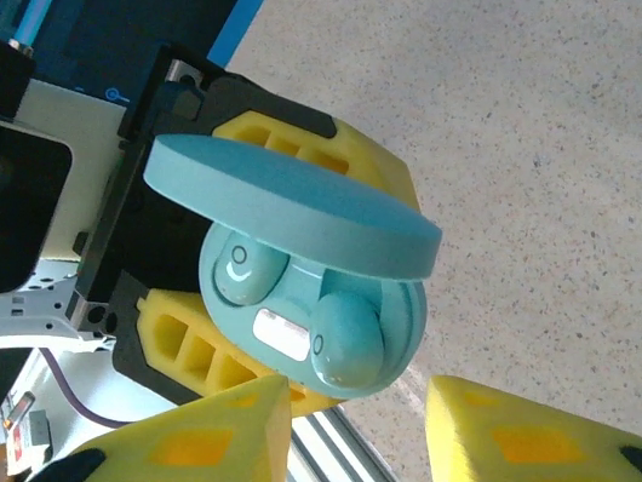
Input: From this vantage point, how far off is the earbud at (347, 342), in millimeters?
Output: 102
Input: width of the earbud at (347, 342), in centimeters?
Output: 1.6
